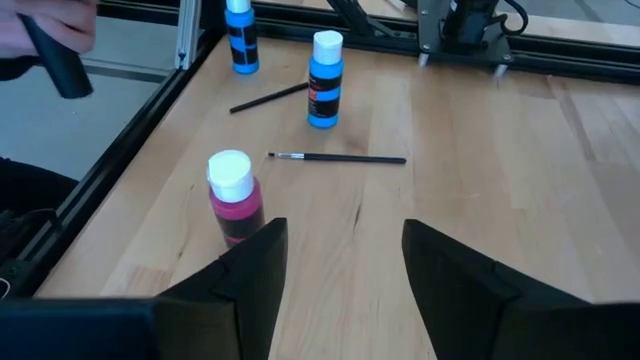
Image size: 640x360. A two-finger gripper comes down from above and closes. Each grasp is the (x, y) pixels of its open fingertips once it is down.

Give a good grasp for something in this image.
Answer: [[298, 66], [353, 69]]

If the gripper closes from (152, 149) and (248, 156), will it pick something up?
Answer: No

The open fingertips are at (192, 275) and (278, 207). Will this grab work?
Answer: No

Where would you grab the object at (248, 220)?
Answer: [[194, 209], [276, 187]]

